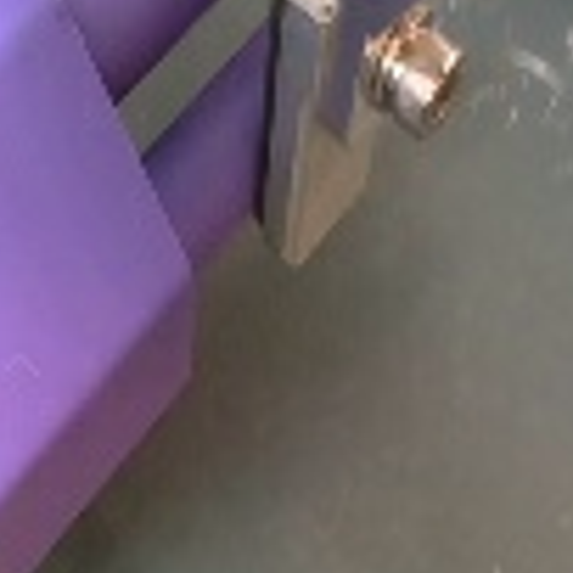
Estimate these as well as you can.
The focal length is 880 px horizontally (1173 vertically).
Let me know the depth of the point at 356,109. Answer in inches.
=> roughly 4.7 in
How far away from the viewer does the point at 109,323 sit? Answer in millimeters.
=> roughly 106 mm
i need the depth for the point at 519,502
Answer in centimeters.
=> roughly 16.6 cm
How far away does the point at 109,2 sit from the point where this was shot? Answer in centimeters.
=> roughly 10.8 cm
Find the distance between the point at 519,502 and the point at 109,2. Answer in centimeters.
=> roughly 10.2 cm
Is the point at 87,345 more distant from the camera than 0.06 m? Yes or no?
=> yes
